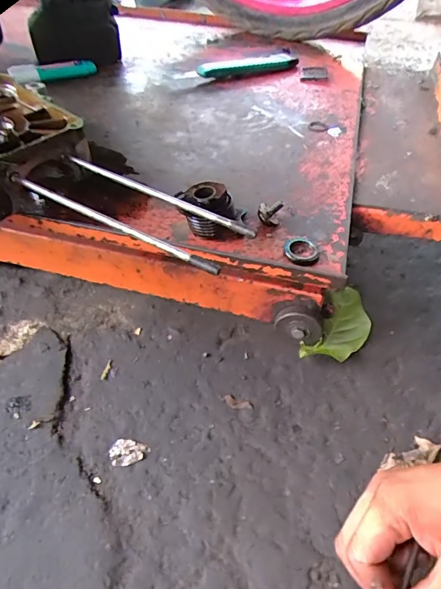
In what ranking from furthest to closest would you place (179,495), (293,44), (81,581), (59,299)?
(293,44) > (59,299) > (179,495) > (81,581)

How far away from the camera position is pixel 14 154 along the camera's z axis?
0.299m

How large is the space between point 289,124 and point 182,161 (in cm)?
14.4

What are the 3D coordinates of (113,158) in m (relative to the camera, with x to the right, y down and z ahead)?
(-0.104, -0.133, 0.403)

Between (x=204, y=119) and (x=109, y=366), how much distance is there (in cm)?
29.3

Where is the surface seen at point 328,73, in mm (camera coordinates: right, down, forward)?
(149, -304, 567)

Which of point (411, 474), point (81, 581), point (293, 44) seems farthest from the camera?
point (293, 44)

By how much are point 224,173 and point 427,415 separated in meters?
0.309

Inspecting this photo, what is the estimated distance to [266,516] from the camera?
344mm

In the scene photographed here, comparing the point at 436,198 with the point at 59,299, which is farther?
the point at 59,299

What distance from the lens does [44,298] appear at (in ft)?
1.675

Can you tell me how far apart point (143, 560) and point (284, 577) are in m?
0.110

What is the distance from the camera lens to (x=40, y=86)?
402mm

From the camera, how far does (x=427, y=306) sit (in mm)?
504

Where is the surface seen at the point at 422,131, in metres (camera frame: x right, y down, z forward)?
(0.232, -0.187, 0.472)

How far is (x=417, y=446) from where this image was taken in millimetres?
384

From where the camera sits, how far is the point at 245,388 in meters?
0.430

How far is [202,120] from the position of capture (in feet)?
1.512

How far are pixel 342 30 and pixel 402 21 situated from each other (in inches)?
34.23

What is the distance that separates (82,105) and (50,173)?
14.5cm

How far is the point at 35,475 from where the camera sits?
36.5 cm

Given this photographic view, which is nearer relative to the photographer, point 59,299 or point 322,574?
point 322,574

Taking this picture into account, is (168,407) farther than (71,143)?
Yes
